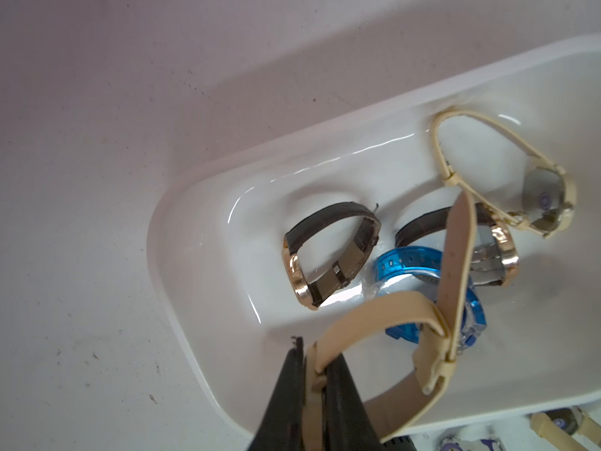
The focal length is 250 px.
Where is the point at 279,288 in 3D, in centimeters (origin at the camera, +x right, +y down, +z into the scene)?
(-1.6, 4.5, 19.7)

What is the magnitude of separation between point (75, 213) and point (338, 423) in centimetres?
23.5

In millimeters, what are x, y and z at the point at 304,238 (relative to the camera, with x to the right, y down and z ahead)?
(2, 7, 155)

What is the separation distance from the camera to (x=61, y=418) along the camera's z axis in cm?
26.7

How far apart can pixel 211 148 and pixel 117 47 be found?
0.267 feet

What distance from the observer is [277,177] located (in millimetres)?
171

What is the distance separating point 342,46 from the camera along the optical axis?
0.149 meters

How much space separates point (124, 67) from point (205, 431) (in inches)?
11.67

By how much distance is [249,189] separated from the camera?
176 millimetres

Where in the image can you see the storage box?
(168, 241)

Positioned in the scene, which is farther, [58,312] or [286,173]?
[58,312]

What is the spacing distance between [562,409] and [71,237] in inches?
16.26

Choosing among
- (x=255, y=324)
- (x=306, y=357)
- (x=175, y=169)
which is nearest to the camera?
(x=306, y=357)

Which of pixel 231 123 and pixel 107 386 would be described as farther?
pixel 107 386

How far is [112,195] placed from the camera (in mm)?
194

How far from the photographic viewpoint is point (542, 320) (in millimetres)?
157

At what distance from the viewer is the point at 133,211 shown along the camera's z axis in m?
0.195

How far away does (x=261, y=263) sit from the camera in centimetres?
19.2
